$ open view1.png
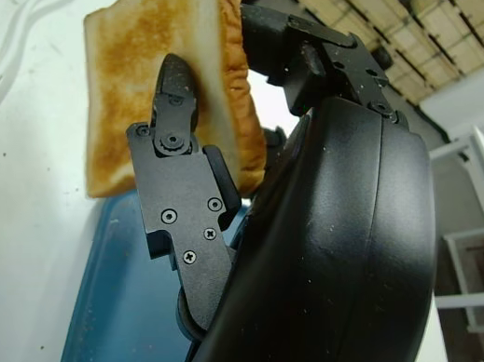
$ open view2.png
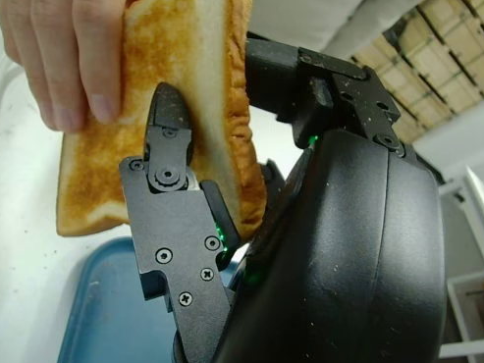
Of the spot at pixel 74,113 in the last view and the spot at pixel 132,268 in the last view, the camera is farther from the spot at pixel 132,268 in the last view.
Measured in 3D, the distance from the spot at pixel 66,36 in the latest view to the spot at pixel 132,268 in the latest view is 0.169 m.
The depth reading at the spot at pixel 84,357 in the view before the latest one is 0.170 m.
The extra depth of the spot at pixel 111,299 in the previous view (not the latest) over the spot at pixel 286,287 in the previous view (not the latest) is 0.134 m.
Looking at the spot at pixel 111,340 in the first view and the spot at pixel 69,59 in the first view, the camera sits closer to the spot at pixel 111,340 in the first view.
